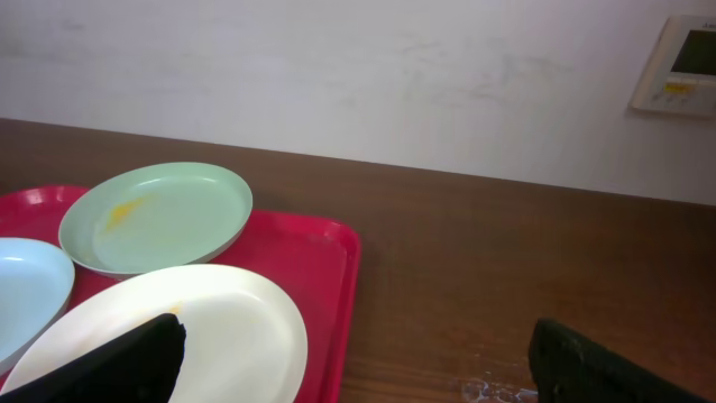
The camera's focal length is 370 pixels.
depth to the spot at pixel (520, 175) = 61.0 cm
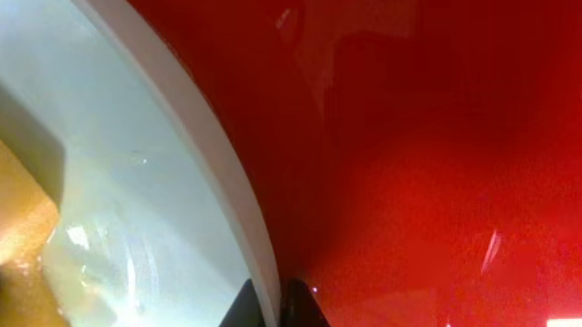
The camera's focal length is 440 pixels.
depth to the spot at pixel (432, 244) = 8.4 cm
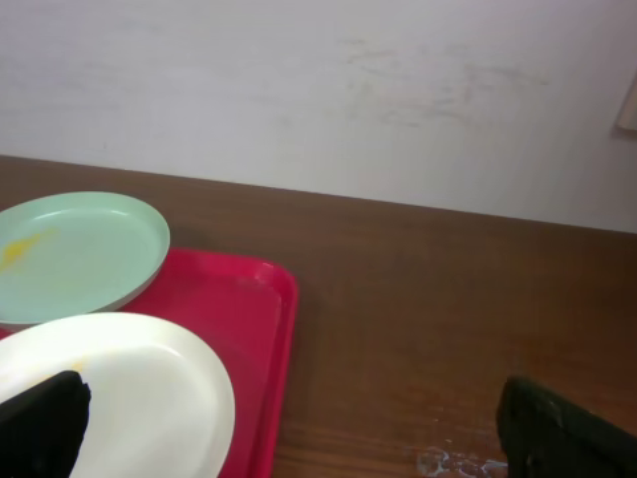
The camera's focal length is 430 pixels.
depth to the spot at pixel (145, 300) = 37.2 cm
